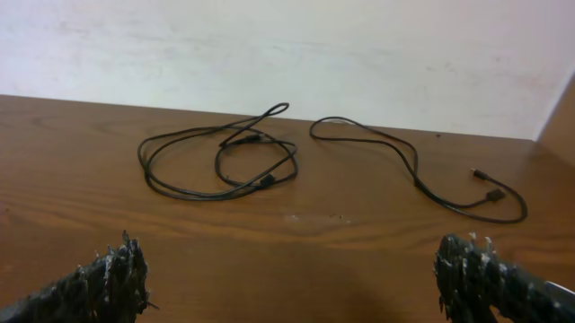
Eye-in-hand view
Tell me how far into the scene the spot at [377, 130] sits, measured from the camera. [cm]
Approx. 57.4cm
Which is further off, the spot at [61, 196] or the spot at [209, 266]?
The spot at [61, 196]
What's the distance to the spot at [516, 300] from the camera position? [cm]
Approx. 6.4cm
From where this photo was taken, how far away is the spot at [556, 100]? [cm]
Approx. 56.5cm
